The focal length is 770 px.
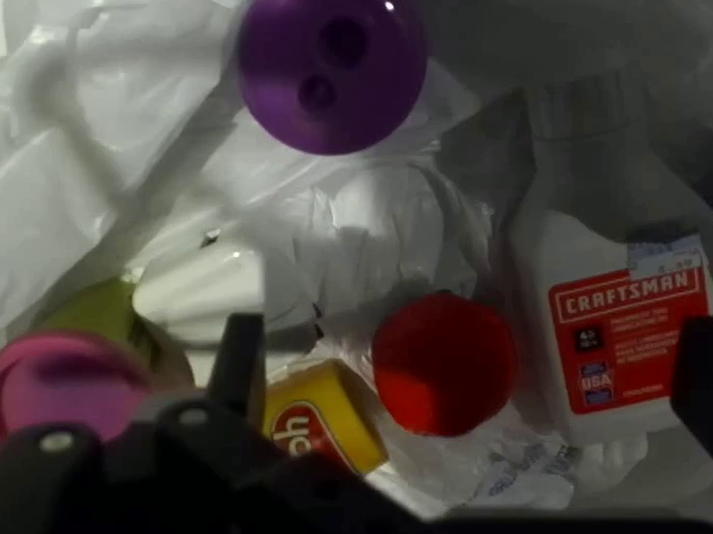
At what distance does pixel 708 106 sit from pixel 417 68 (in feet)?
0.21

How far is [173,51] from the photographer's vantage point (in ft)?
0.58

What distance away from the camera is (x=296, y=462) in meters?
0.10

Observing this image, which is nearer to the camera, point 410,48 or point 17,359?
point 410,48

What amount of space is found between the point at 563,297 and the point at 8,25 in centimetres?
17.0

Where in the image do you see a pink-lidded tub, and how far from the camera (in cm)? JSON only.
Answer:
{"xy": [58, 378], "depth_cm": 20.7}

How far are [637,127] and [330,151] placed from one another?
89mm

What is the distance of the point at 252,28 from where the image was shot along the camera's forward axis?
172mm

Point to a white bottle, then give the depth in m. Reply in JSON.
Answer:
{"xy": [627, 326], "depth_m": 0.230}

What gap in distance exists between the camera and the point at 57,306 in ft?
0.78

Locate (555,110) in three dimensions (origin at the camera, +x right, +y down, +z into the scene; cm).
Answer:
(5.5, -4.4, 21.4)

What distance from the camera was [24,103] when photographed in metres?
0.18

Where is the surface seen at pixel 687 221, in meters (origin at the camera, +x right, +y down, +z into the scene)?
(0.093, -0.013, 0.220)

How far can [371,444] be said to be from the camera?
22.7 cm

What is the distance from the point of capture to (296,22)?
0.557 ft

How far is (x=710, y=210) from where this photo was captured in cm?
22.1

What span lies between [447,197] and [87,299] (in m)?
0.12

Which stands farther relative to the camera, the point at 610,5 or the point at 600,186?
the point at 600,186

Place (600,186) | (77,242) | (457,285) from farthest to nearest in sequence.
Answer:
(457,285)
(600,186)
(77,242)
